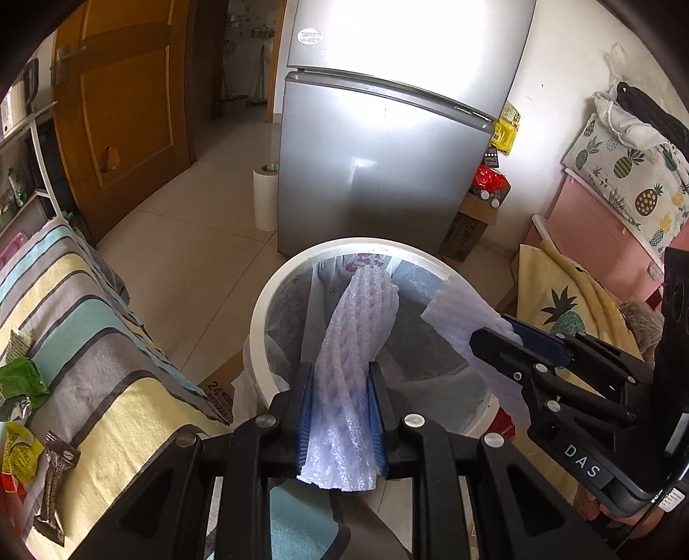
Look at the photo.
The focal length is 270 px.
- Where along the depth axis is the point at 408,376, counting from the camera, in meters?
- 0.376 meters
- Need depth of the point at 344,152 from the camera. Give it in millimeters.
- 548 millimeters
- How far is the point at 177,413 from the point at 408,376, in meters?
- 0.322 meters
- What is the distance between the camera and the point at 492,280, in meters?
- 1.048 meters
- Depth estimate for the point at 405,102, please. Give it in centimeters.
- 41.8 centimeters
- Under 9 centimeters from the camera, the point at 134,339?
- no
